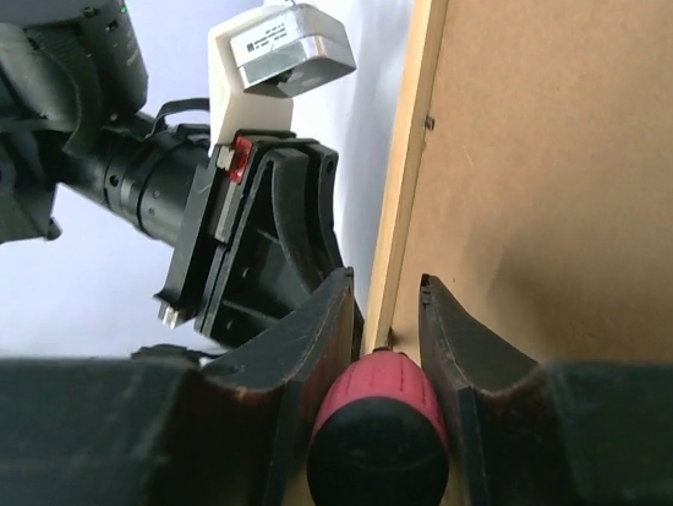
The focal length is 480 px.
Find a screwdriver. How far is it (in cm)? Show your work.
Pixel: (375, 423)
Opposite edges: (312, 434), (446, 434)
Apparent size = 446 - 312 = 134 px
Actual size ≈ 2.1 cm
Distance = focal length × actual size / apparent size = 480 × 2.1 / 134 = 7.5 cm
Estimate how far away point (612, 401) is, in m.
0.032
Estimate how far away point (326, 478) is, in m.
0.072
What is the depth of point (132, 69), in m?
0.223
